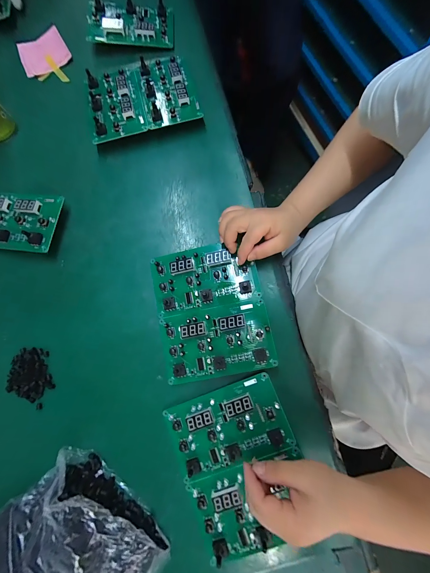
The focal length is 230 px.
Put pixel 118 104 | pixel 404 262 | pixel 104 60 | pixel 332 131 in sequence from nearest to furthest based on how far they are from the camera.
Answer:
pixel 404 262, pixel 118 104, pixel 104 60, pixel 332 131

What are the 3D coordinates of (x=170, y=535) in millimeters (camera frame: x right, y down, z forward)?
(-62, 345, 321)

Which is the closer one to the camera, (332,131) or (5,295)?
(5,295)

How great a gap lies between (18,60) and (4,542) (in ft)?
2.681

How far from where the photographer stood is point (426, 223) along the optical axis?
15.1cm

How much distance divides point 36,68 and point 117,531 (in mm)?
814

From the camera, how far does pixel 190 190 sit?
41.3cm

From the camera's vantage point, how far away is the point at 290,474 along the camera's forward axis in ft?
0.805

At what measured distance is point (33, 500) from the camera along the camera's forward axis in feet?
1.022

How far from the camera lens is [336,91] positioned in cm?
90.4

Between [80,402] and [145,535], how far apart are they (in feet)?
0.639

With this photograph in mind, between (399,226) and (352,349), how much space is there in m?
0.108

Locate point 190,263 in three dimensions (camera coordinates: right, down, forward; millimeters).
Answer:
(-38, -35, 362)

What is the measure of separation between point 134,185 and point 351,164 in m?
0.348

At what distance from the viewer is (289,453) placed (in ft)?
1.021

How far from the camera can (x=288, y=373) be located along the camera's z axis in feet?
1.177

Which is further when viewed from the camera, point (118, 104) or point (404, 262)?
point (118, 104)

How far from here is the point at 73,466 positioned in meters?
0.336

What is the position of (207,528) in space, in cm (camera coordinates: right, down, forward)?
(-1.0, 32.0, 30.7)

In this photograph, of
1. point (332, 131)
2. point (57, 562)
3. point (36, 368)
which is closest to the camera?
point (57, 562)

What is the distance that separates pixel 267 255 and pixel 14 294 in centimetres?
41.8

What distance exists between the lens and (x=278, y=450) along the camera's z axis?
0.313 metres

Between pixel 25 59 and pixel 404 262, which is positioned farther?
pixel 25 59
